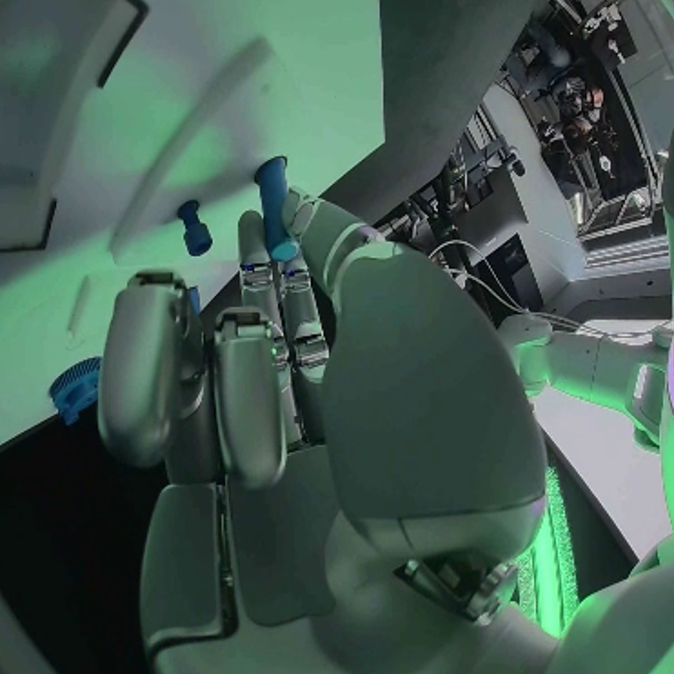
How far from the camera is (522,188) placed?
6.808ft

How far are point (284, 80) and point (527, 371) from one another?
0.478 m

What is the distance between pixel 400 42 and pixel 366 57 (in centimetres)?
2.7

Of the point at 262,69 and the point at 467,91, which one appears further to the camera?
the point at 467,91

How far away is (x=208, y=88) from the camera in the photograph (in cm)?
6.2

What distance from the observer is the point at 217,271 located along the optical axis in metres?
0.211

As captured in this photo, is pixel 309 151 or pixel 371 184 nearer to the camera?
pixel 309 151

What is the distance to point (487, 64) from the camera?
0.506 feet

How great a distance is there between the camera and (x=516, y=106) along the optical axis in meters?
1.812

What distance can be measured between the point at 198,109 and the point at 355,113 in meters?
0.113

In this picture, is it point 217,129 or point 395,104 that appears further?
point 395,104

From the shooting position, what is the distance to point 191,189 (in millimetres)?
98

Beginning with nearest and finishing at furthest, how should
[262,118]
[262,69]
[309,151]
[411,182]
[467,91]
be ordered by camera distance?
[262,69]
[262,118]
[309,151]
[467,91]
[411,182]

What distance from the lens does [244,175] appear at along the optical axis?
119mm

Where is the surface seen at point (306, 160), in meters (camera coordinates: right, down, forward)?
(-0.023, -0.098, 0.151)

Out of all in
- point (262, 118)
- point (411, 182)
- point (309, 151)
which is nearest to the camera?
point (262, 118)

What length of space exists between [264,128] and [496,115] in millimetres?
3249

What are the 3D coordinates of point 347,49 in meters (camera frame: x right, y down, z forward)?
(0.004, -0.112, 0.085)

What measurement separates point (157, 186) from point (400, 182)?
414 millimetres

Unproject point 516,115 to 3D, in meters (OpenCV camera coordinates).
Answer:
(2.097, -2.008, 1.851)

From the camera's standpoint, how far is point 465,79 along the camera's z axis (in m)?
0.169

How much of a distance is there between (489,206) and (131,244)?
5.200ft

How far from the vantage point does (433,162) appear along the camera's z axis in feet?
1.349
